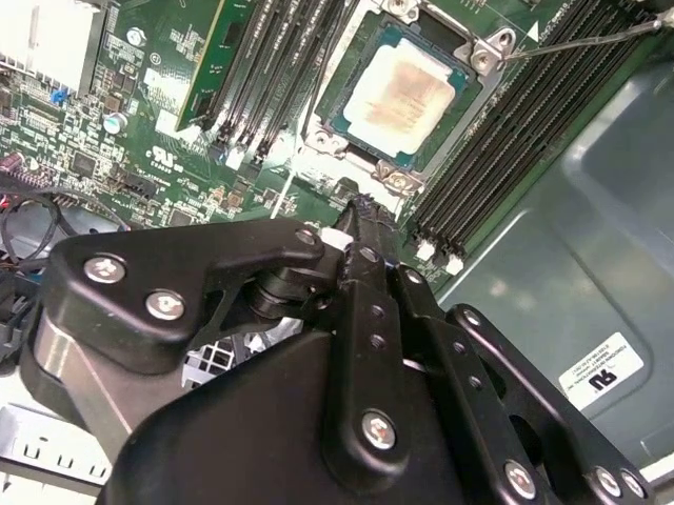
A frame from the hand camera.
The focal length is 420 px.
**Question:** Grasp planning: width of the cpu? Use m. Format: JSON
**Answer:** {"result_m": 0.044}

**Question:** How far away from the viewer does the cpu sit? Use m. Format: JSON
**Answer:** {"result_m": 0.197}

